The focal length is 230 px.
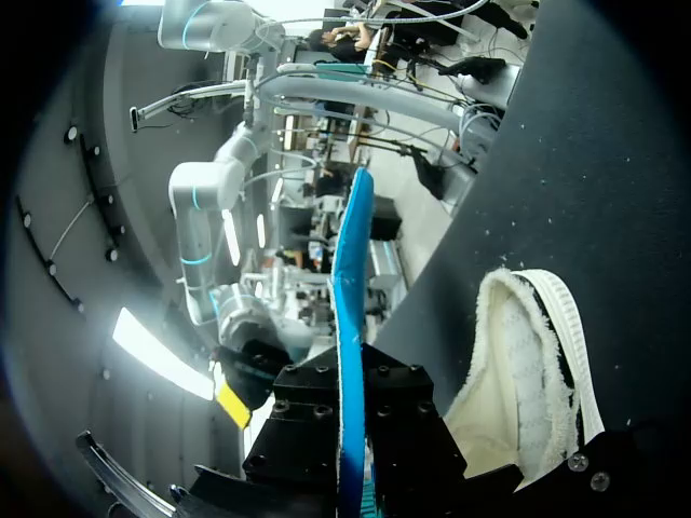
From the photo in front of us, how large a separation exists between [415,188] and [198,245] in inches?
75.14

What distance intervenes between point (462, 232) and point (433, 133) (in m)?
1.640

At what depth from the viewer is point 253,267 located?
563.7 cm

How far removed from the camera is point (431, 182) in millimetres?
944

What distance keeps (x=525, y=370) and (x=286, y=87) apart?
97.4 cm

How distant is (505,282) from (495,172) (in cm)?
13.5

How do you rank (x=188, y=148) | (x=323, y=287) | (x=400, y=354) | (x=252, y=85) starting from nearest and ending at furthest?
(x=400, y=354), (x=252, y=85), (x=323, y=287), (x=188, y=148)

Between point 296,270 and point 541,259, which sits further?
point 296,270

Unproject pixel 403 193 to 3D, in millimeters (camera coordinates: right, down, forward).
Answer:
(491, -766, 2246)

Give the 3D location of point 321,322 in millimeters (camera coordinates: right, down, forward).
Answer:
(-644, 1016, 4135)

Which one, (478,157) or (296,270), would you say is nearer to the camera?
(478,157)

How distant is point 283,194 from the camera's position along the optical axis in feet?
16.678

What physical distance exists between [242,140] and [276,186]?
16.112 ft

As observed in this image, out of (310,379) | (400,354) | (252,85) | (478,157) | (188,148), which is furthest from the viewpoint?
(188,148)

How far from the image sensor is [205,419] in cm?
337.3

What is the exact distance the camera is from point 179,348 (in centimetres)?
292.6

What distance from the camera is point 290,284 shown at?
7.291ft

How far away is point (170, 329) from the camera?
8.608 ft

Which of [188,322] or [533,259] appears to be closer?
[533,259]

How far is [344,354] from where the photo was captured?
8.3cm

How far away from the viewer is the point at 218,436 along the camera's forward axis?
11.980 ft

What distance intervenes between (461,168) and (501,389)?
3.165ft

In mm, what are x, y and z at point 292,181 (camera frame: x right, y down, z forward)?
(-1499, -2018, 4958)
